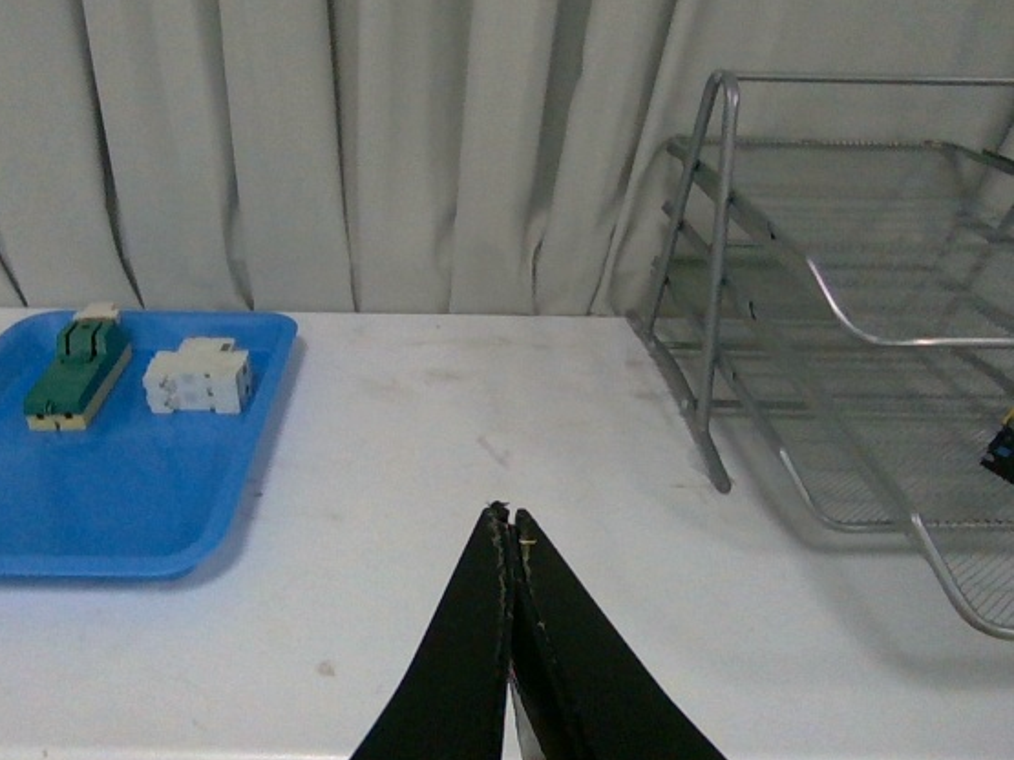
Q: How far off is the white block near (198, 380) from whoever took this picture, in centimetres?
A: approx. 57 cm
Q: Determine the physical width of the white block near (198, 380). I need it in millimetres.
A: approx. 81 mm
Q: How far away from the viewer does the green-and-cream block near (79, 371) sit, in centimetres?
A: approx. 59 cm
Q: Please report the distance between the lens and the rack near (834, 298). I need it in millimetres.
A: approx. 392 mm
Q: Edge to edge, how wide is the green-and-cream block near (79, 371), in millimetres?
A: approx. 55 mm
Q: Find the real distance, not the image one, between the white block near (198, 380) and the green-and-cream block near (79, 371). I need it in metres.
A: approx. 0.10 m
